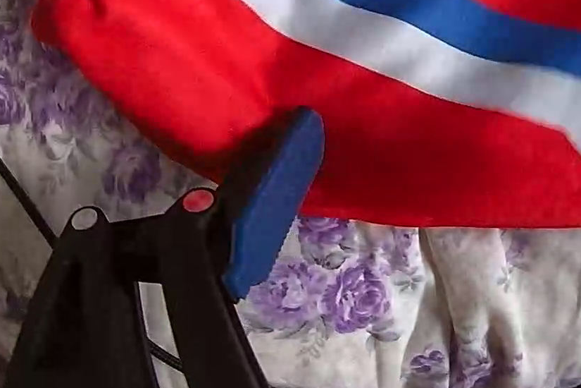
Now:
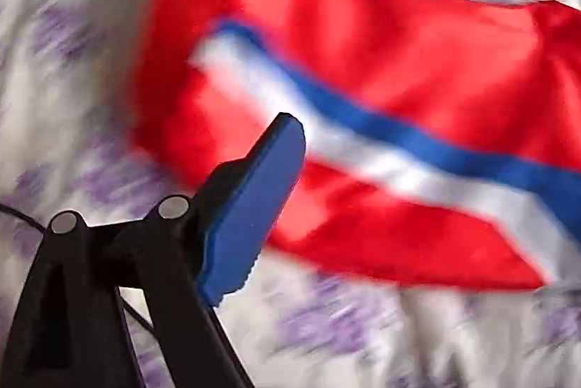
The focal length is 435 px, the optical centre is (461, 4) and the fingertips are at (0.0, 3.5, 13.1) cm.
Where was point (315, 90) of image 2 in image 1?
out of view
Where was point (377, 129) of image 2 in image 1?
out of view
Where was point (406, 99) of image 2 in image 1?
out of view
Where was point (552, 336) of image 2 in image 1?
out of view
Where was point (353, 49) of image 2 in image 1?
out of view
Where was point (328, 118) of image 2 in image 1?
out of view
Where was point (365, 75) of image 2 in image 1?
out of view
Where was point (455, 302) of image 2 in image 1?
[500, 246]
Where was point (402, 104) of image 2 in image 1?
out of view
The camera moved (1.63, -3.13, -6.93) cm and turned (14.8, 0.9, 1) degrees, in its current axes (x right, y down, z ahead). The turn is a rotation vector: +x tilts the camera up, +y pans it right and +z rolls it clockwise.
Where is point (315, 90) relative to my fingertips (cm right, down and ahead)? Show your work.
Match in image 1: out of view, so can't triangulate
Estimated depth ≈ 19.3 cm
Right of the camera ≈ -6.8 cm
Down from the camera ≈ 4.0 cm
From the fingertips = (right, down, depth) - fingertips = (-6.8, 4.0, 19.3) - (0.0, 3.5, 13.1) = (-6.8, 0.5, 6.2) cm
Between the fingers? no
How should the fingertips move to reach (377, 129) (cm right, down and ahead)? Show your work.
Match in image 1: out of view, so can't triangulate
Estimated depth ≈ 20.5 cm
Right of the camera ≈ -4.1 cm
Down from the camera ≈ 6.1 cm
From the fingertips = (right, down, depth) - fingertips = (-4.1, 6.1, 20.5) - (0.0, 3.5, 13.1) = (-4.1, 2.6, 7.4) cm
Between the fingers? no
